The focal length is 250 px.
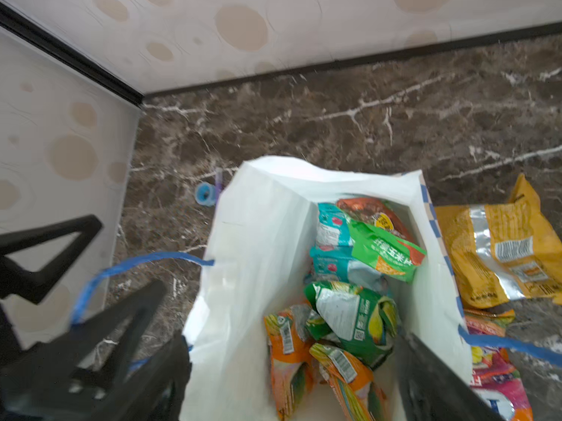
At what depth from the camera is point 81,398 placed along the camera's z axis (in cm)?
14.3

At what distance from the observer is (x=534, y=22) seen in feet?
1.277

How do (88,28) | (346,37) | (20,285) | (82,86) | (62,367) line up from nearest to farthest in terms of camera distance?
1. (62,367)
2. (20,285)
3. (346,37)
4. (88,28)
5. (82,86)

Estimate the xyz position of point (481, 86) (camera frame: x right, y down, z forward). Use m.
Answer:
(0.338, -0.195, 0.399)

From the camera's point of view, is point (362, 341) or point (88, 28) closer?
point (362, 341)

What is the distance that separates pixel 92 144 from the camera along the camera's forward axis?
0.696m

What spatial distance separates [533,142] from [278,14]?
1.547 feet

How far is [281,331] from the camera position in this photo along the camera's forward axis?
350 millimetres

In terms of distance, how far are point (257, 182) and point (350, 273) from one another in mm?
212

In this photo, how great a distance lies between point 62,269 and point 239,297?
15.7 cm

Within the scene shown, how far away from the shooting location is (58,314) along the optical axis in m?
0.638

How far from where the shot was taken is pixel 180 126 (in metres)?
0.665

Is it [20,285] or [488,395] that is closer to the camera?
[20,285]

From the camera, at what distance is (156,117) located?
0.709 metres

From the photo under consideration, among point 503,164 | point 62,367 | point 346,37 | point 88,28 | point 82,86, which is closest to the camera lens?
point 62,367

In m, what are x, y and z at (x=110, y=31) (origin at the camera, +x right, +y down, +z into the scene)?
(-0.366, -0.364, 0.552)

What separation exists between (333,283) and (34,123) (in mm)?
726

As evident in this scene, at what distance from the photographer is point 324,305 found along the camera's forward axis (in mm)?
356

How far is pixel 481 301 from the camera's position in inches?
12.81

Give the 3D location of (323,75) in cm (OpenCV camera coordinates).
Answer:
(9.2, -26.8, 52.1)

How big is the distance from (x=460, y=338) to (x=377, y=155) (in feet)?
1.138

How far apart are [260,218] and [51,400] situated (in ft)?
0.667

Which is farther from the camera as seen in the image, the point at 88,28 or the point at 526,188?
the point at 88,28
